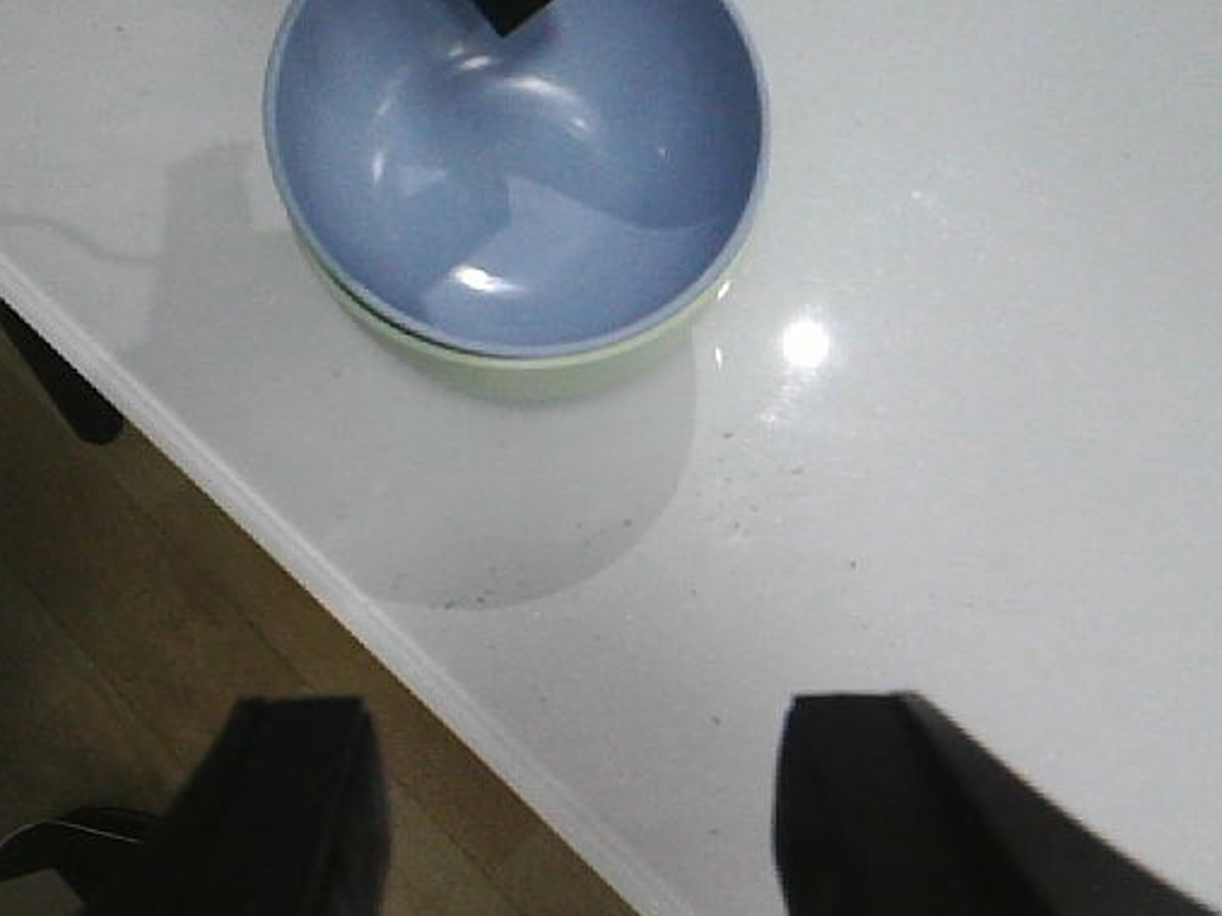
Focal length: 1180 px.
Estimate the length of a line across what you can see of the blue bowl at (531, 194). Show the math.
Actual size ~ 13.4 cm
Edges: (268, 138), (762, 138)
Size in the image = 762 - 268 = 494 px
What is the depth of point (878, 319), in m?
0.379
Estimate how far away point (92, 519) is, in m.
1.142
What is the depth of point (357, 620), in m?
0.337
